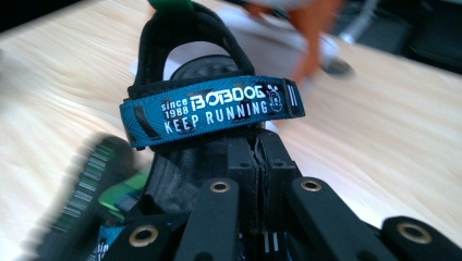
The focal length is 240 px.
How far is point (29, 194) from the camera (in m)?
0.253
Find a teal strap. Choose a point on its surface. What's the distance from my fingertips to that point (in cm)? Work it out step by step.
Where the fingertips would meet: pixel (249, 148), depth ≈ 11.2 cm
Teal strap: pixel (216, 106), depth ≈ 9.8 cm
Ahead = object depth − fingertip depth = 9.8 − 11.2 = -1.4 cm
Right of the fingertips ≈ -1.5 cm
Down from the fingertips ≈ -1.9 cm
Distance = √(ahead² + right² + down²) = √((-1.4)² + (-1.5)² + (-1.9)²) = 2.8 cm
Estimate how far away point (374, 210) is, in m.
0.234
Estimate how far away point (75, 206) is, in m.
0.166
